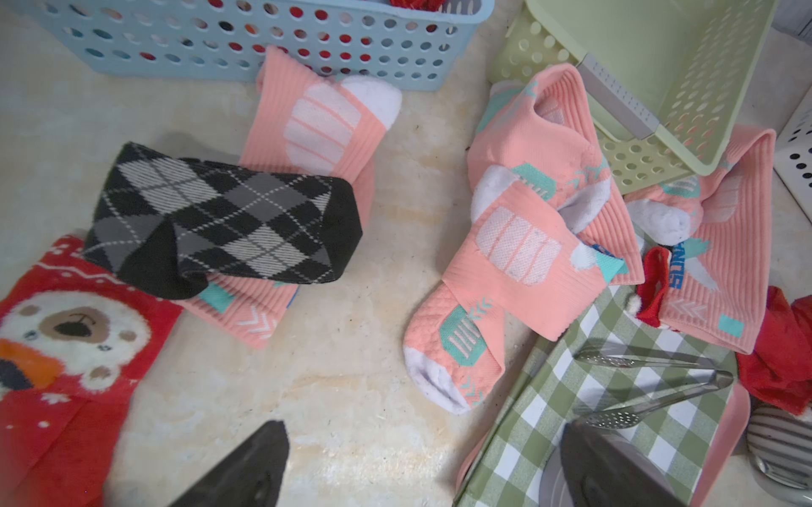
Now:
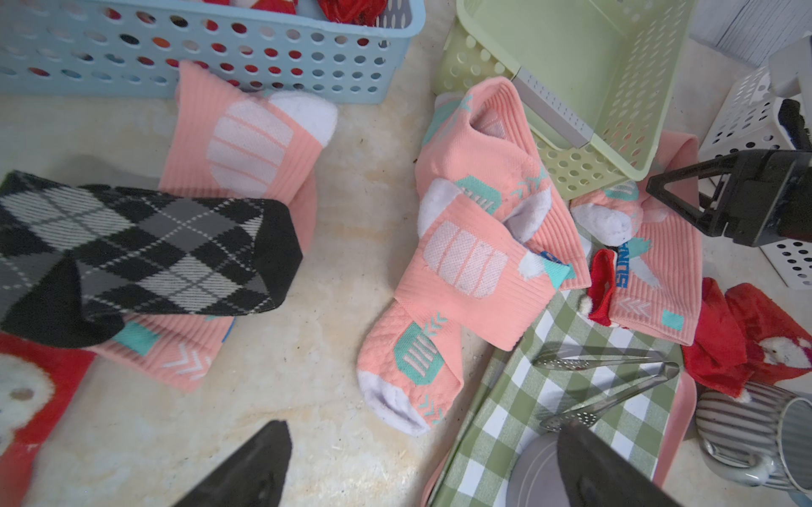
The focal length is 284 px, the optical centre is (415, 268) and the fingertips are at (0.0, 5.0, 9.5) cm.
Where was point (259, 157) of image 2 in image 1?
[329, 138]
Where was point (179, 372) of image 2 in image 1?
[250, 331]
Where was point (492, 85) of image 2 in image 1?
[556, 72]
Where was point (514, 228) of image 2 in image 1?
[567, 219]
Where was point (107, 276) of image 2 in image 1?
[198, 239]
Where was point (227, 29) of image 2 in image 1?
[310, 16]
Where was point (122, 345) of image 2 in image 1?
[204, 302]
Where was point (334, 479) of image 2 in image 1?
[377, 446]
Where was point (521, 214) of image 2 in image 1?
[575, 205]
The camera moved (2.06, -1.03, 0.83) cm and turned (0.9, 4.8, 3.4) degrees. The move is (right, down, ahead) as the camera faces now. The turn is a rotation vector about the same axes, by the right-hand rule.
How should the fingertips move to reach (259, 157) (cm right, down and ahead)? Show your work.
Same point in image 1: (329, 138)
Lens distortion: small
With the camera's turn undone = (329, 138) rotated by (-0.9, -4.8, -3.4) degrees = (295, 146)
Parallax in x = 295 - 259 = 36 px
Pixels from centre = 295 - 415 = -120 px
Depth = (focal length * move right - pixels from centre * move ahead) / parallax = (284 * 2.06 - (-120) * 0.83) / 36 = (585.04 - (-99.6)) / 36 = 684.64 / 36 = 19.0 cm
Right of the camera ≈ -10.4 cm
Down from the camera ≈ -7.0 cm
Offset = (right, down, depth) - fingertips = (-10.4, -7.0, 19.0) - (0.0, 5.0, 9.5) = (-10.4, -12.0, 9.5) cm
Between the fingers? no
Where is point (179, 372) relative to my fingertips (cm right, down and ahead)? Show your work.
Same point in image 1: (250, 331)
Lens distortion: small
With the camera's turn undone = (250, 331) rotated by (-0.9, -4.8, -3.4) degrees = (220, 350)
Parallax in x = 220 - 179 = 41 px
Pixels from centre = 220 - 415 = -195 px
Depth = (focal length * move right - pixels from centre * move ahead) / parallax = (284 * 2.06 - (-195) * 0.83) / 41 = (585.04 - (-161.85)) / 41 = 746.89 / 41 = 18.2 cm
Right of the camera ≈ -15.2 cm
Down from the camera ≈ 6.2 cm
Offset = (right, down, depth) - fingertips = (-15.2, 6.2, 18.2) - (0.0, 5.0, 9.5) = (-15.2, 1.2, 8.7) cm
Between the fingers? no
